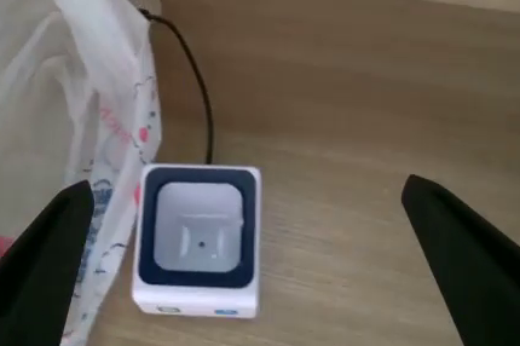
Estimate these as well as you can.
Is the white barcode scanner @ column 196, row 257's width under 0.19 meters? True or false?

True

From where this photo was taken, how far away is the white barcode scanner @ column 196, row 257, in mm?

309 millimeters

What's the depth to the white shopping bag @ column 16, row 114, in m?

0.385 meters

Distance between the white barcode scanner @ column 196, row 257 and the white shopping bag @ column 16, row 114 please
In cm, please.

23.4 centimeters

